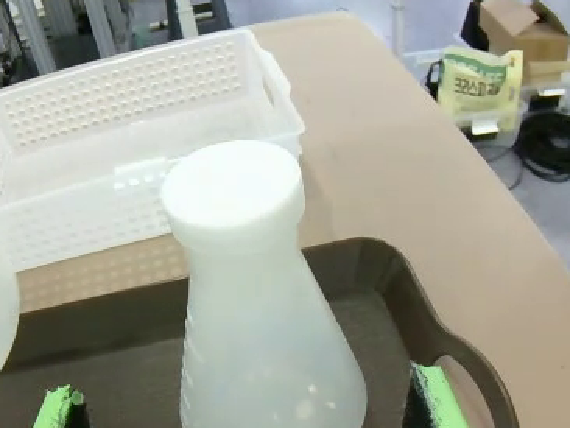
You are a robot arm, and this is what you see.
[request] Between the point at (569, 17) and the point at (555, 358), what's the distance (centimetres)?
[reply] roughly 323.1 centimetres
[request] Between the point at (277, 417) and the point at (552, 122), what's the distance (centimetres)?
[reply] roughly 206.9 centimetres
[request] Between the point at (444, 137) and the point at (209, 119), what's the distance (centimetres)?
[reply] roughly 23.5 centimetres
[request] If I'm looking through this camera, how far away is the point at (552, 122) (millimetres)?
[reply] roughly 1978 millimetres
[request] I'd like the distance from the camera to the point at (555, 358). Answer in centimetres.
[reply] roughly 32.1 centimetres
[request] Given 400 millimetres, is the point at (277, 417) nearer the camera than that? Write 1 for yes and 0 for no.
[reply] 1
